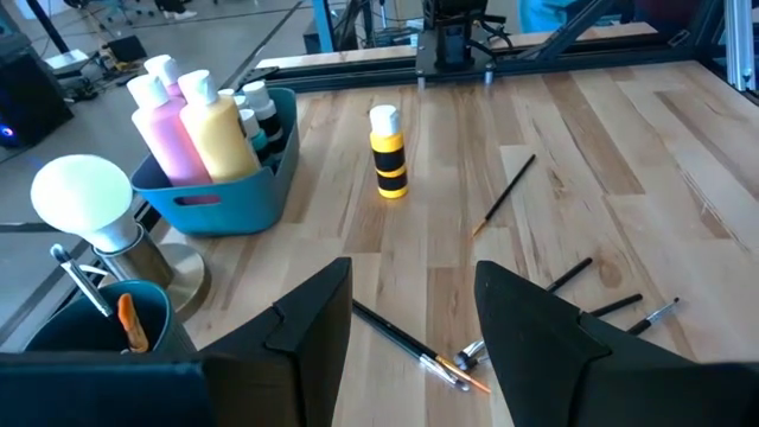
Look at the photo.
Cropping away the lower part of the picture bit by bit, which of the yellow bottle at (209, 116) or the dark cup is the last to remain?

the yellow bottle

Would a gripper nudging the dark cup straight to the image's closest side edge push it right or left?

left

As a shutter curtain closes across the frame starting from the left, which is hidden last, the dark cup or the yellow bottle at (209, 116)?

the yellow bottle

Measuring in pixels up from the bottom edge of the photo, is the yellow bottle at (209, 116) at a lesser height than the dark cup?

no

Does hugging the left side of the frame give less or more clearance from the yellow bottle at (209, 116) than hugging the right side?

less

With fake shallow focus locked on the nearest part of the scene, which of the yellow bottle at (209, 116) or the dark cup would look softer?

the yellow bottle

